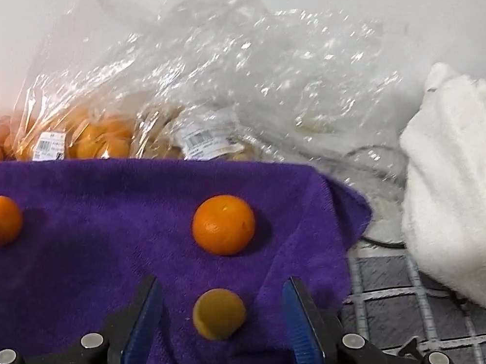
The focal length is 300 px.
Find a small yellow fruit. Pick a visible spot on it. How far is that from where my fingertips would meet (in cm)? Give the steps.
Where the fingertips would meet: pixel (224, 289), depth ≈ 12.9 cm
Small yellow fruit: pixel (219, 313), depth ≈ 14.3 cm
Ahead = object depth − fingertip depth = 14.3 − 12.9 = 1.4 cm
Right of the fingertips ≈ -0.2 cm
Down from the fingertips ≈ 1.6 cm
Total distance = √(ahead² + right² + down²) = √(1.4² + (-0.2)² + 1.6²) = 2.1 cm
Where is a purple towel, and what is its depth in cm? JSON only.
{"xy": [100, 208], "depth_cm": 23.4}
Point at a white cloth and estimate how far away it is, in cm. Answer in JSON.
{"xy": [471, 198], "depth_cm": 13.7}
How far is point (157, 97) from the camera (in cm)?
29.5
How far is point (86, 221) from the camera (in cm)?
22.5
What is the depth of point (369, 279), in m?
0.173
